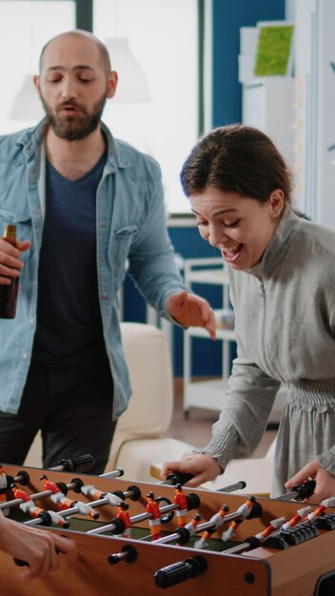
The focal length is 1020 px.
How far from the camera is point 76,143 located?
9.02ft

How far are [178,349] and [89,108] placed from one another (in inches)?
187

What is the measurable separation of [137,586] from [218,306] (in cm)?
591

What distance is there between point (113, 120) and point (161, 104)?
0.40m

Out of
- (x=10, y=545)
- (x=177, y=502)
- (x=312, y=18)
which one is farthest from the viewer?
(x=312, y=18)

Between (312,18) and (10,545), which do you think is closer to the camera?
(10,545)

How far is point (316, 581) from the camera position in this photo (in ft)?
5.33

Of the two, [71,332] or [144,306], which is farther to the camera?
[144,306]

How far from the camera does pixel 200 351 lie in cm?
743

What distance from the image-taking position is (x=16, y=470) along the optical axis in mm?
2117

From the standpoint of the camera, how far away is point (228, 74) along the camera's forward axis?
7.32m

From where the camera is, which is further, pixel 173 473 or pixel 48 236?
pixel 48 236

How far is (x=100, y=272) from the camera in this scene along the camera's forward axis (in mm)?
2729

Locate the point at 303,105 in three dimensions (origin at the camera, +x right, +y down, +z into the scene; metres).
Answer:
(0.81, -1.15, 6.09)

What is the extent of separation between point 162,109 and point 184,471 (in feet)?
18.3

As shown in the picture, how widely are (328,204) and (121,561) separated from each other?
4439mm

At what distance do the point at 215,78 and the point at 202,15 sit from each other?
0.50 metres

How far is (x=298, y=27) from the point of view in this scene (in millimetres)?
6395

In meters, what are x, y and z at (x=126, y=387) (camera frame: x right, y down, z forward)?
(-0.11, 0.25, 2.81)

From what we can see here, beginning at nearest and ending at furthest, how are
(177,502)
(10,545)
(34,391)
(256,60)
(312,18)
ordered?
1. (10,545)
2. (177,502)
3. (34,391)
4. (312,18)
5. (256,60)

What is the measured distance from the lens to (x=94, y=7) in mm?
7188

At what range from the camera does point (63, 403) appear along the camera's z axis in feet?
8.85

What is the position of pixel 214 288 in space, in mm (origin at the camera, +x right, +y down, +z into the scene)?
(341, -65, 7379)
